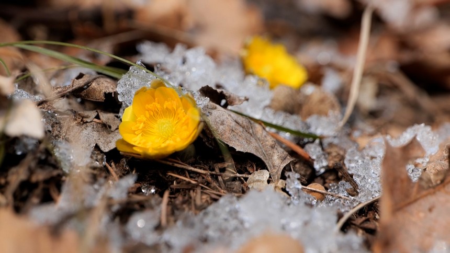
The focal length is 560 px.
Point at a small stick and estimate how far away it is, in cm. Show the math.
Location: (358, 63)
Opposite edges: (339, 128), (371, 4)
Size in the image = sqrt((371 - 339)**2 + (128 - 4)**2) = 128 px
True size ~ 6.8 cm
Distance from the camera = focal length * true size / size in the image = 560 * 6.8 / 128 = 29.8 cm
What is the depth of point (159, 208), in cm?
18.3
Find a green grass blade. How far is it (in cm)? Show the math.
Location: (75, 60)
Opposite edges: (15, 45), (123, 73)
Size in the image = sqrt((123 - 15)**2 + (73 - 45)**2) = 112 px
True size ~ 4.2 cm
Distance from the camera = focal length * true size / size in the image = 560 * 4.2 / 112 = 21.0 cm
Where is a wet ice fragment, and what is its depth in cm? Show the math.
Location: (132, 84)
Opposite edges: (119, 100), (144, 70)
Size in the image = sqrt((144 - 119)**2 + (100 - 70)**2) = 39 px
True size ~ 1.5 cm
Distance from the camera = focal length * true size / size in the image = 560 * 1.5 / 39 = 21.5 cm
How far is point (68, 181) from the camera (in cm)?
18.1
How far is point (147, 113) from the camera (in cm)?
20.4
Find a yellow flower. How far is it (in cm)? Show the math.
Location: (158, 123)
Opposite edges: (115, 143), (197, 107)
Size in the image = sqrt((197 - 115)**2 + (143 - 107)**2) = 90 px
True size ~ 3.2 cm
Distance from the camera = focal length * true size / size in the image = 560 * 3.2 / 90 = 19.9 cm
